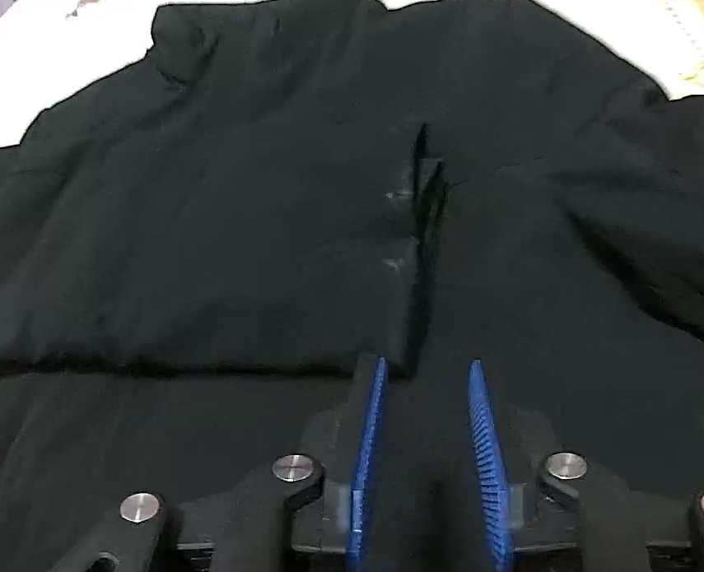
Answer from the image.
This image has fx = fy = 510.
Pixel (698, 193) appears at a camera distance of 16.4 cm.
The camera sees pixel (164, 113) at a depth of 34.6 cm.
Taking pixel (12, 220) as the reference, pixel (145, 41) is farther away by 21.7 cm.
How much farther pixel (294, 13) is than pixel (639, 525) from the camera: 27.8 cm.
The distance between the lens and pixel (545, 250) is 20.6 cm.
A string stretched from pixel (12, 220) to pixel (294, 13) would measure 26.1 cm.
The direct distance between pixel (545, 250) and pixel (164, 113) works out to 28.8 cm.
